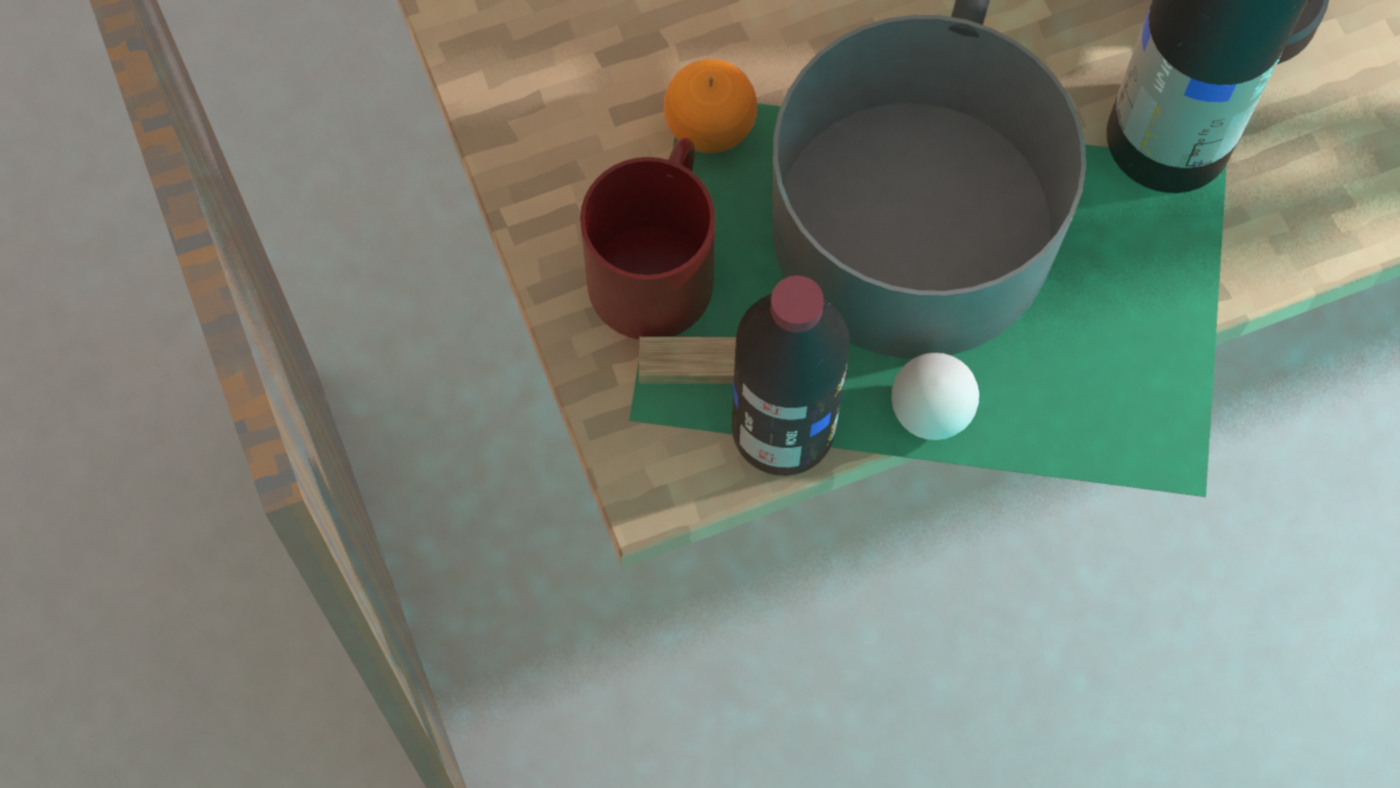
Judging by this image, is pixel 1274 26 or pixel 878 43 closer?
pixel 1274 26

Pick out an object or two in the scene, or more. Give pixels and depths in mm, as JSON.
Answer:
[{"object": "bottle", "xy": [788, 378], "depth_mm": 1327}, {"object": "ball", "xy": [935, 396], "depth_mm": 1438}]

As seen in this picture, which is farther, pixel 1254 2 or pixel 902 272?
pixel 902 272

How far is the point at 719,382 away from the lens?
149.6cm

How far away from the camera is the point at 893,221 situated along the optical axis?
1537mm

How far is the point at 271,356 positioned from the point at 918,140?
481 millimetres

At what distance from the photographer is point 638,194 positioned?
1488 millimetres

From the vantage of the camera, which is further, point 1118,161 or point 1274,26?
point 1118,161

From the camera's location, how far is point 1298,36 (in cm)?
155.7

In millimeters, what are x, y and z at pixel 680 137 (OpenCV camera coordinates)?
(-13, -175, 1530)

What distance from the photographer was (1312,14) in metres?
1.561

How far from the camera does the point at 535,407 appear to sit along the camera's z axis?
2.338 m

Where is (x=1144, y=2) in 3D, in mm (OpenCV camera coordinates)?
(318, -280, 1604)

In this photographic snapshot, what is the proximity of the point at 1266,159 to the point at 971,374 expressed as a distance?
28.4 centimetres

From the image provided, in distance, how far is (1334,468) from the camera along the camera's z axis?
2.317 m

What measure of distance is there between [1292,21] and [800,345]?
0.360 m

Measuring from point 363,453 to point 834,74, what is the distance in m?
0.972

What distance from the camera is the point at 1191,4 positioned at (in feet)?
4.409
